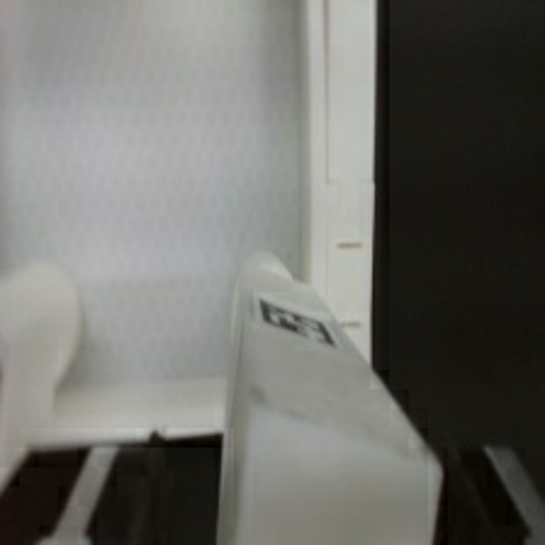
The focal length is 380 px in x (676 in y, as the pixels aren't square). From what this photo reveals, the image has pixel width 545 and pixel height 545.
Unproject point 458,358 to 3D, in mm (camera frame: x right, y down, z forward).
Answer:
(98, 27, 207)

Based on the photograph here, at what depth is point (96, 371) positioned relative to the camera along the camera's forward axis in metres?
0.183

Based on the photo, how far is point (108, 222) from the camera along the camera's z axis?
0.586ft

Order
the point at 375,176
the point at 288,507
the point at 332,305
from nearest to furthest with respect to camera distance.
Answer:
the point at 288,507 → the point at 332,305 → the point at 375,176

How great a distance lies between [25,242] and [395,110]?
0.178 metres

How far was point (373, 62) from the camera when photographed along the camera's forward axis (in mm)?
160

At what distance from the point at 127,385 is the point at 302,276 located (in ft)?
0.293

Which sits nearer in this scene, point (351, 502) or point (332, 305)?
point (351, 502)

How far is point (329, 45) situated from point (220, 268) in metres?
0.077

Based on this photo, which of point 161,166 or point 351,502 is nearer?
point 351,502

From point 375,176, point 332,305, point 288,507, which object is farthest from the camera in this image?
point 375,176

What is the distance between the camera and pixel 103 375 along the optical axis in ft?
0.602

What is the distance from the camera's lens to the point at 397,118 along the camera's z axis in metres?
0.192

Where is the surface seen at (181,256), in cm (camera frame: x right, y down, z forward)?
(-4.5, -0.3, 18.4)

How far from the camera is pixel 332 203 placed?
164mm

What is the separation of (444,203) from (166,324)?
0.144m

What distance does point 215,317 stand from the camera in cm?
18.8

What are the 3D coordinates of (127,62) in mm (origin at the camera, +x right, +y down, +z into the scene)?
(-67, -52, 174)

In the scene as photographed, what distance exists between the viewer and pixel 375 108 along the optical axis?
19.0 cm

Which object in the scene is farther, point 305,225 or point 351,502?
point 305,225

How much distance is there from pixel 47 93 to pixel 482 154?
0.690 ft

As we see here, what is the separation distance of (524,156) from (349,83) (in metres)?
0.108

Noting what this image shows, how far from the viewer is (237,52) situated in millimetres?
179
